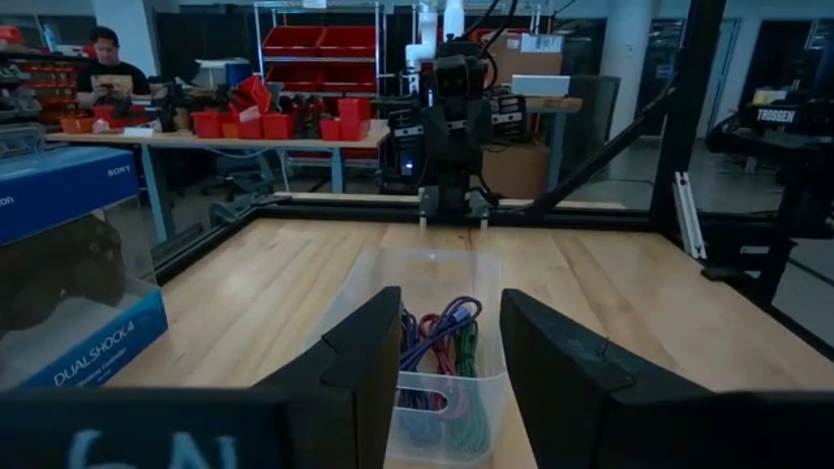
Prompt: I need the distance from the fingertips to the blue controller box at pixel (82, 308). Use meters.
Response: roughly 0.375 m

